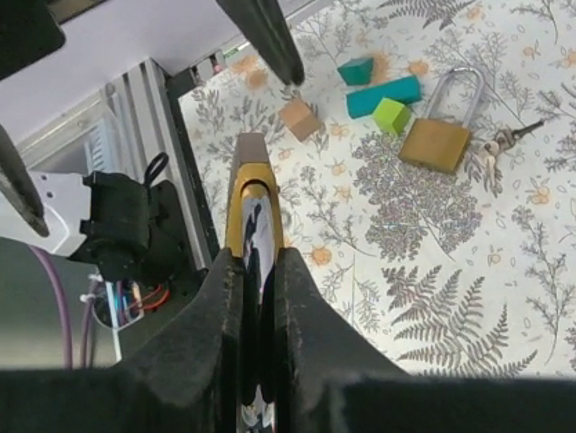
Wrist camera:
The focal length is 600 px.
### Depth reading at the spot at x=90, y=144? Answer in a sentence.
The range from the camera to the spot at x=90, y=144 is 80.0 centimeters.

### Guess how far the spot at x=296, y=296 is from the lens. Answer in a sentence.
The camera is separated from the spot at x=296, y=296 by 10.7 centimeters.

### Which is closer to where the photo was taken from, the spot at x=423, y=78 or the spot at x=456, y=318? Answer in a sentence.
Of the spot at x=423, y=78 and the spot at x=456, y=318, the lower depth value goes to the spot at x=456, y=318.

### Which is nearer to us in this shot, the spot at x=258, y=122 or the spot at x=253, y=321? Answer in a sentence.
In the comparison between the spot at x=258, y=122 and the spot at x=253, y=321, the closer to the camera is the spot at x=253, y=321.

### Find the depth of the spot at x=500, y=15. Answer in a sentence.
The spot at x=500, y=15 sits 60.6 centimeters from the camera.

